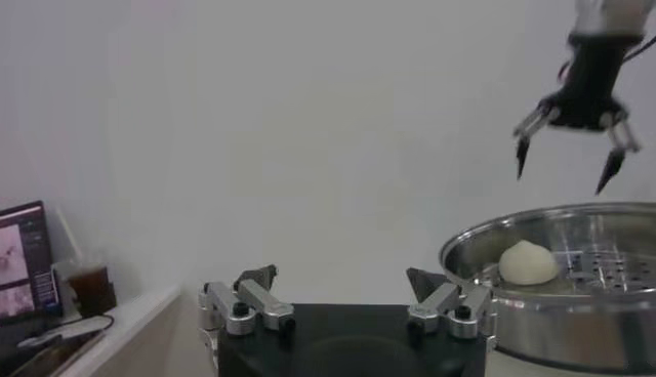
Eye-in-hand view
| camera range to the surface at (549,307) | 30.4 cm |
| the surface at (145,235) camera depth | 72.1 cm |
| depth of the surface at (531,162) | 65.7 cm |
| 3D dist the surface at (59,331) to the surface at (145,235) | 21.8 cm |
| the surface at (338,199) z-depth | 69.1 cm |
